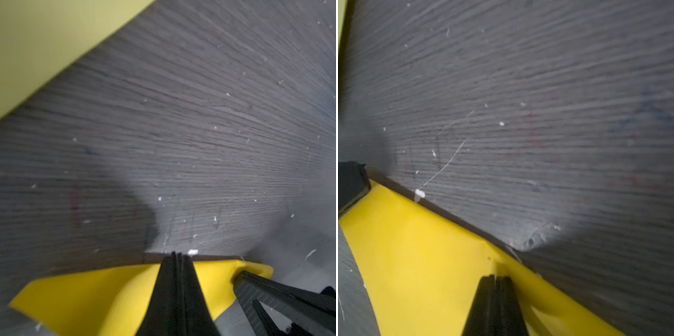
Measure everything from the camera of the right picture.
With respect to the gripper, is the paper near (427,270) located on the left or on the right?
left

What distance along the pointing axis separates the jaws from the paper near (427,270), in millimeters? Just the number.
21

